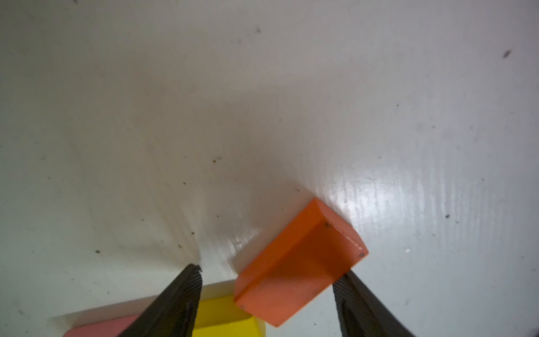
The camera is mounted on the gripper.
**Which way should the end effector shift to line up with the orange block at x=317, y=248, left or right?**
right

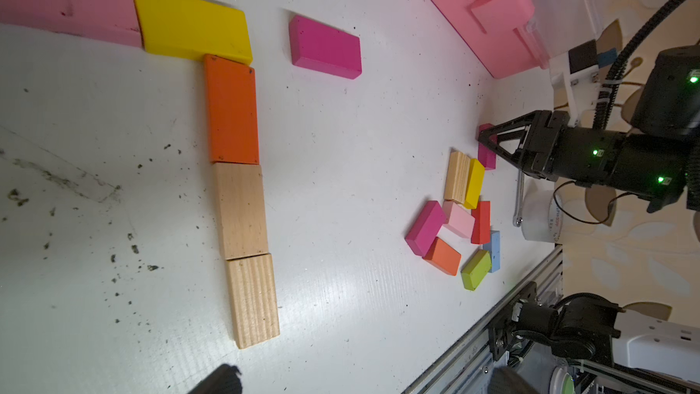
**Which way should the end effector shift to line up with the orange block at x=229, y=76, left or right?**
left

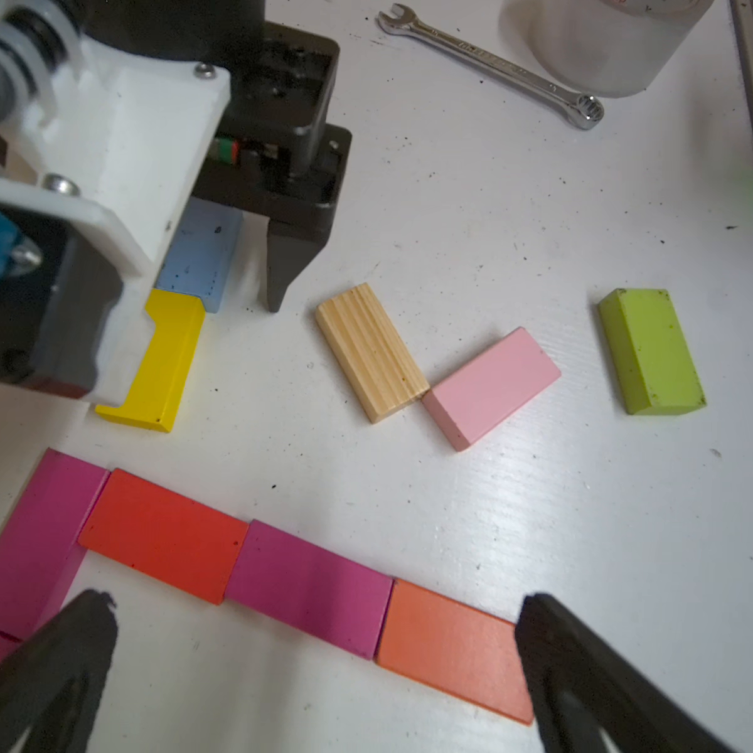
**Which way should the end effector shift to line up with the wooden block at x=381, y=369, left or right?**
right

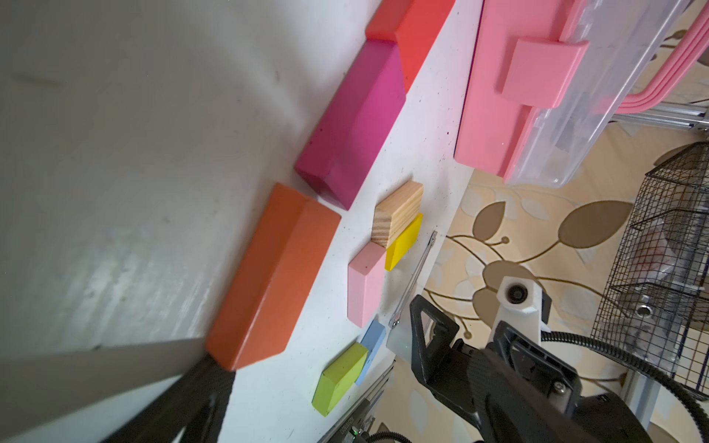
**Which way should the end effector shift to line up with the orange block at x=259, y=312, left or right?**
left

